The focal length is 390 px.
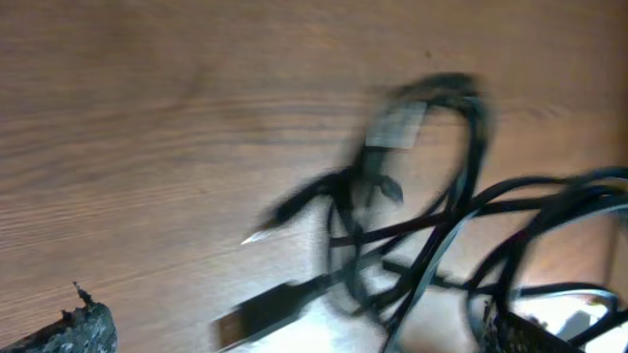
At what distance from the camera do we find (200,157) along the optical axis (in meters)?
0.245

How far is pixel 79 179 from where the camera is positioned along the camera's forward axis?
0.207 metres

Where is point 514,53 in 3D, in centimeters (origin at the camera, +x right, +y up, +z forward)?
(22.5, 13.7, 44.5)

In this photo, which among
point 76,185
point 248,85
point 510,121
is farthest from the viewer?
point 510,121

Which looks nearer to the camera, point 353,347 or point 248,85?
point 248,85

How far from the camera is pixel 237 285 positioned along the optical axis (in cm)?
27.7

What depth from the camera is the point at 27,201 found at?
19.4cm

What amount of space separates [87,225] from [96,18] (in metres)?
0.109

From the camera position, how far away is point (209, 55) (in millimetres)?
239

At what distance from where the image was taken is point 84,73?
201mm

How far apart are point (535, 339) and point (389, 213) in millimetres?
284

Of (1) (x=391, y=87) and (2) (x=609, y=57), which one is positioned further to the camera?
(2) (x=609, y=57)

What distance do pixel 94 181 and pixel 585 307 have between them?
0.864 meters

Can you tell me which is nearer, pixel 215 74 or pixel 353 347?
pixel 215 74

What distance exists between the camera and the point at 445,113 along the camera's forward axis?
1.273 ft

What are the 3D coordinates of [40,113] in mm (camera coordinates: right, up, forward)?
(-135, 31, 192)

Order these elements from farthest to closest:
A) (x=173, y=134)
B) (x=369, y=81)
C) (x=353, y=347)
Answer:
(x=353, y=347)
(x=369, y=81)
(x=173, y=134)

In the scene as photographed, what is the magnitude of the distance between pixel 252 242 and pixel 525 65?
388 mm

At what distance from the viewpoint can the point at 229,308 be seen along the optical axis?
10.84 inches

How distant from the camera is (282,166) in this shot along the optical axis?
0.928 ft

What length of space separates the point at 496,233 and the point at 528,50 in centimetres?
22.2

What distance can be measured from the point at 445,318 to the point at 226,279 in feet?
0.975

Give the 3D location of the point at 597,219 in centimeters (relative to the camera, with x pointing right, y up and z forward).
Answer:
(51.3, -7.8, 71.0)
